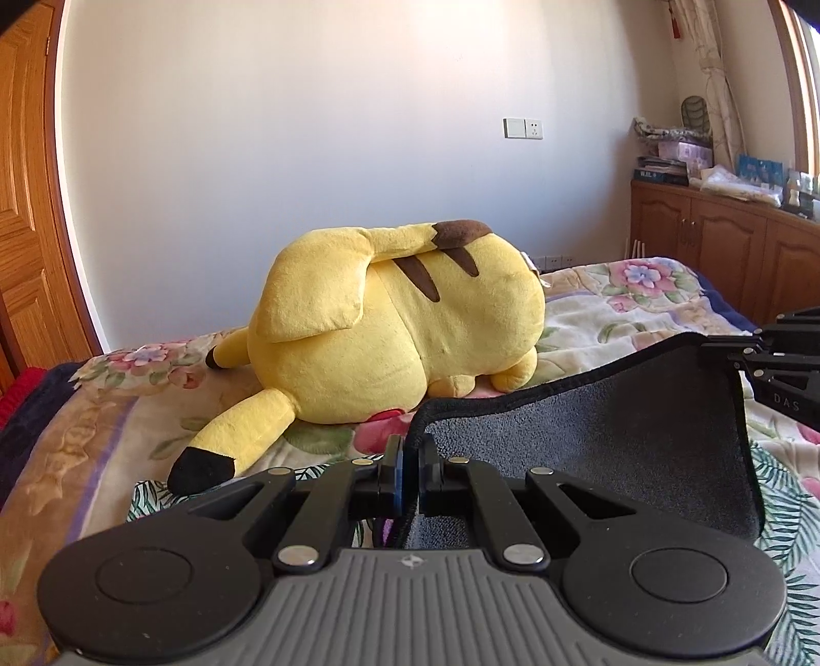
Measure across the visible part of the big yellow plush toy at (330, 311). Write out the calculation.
Physical size: about 22.4 cm
Edges: (305, 234), (365, 420)
Size in the image = sqrt((365 - 305)^2 + (420 - 234)^2) = 195 px
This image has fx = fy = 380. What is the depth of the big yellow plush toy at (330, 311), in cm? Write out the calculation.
Distance = focal length * physical size / size in the image = 380 * 22.4 / 195 = 43.7 cm
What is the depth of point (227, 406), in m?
0.488
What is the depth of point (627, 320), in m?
0.630
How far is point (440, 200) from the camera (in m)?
1.369
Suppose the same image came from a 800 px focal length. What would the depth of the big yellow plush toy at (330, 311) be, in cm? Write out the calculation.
Distance = focal length * physical size / size in the image = 800 * 22.4 / 195 = 91.9 cm
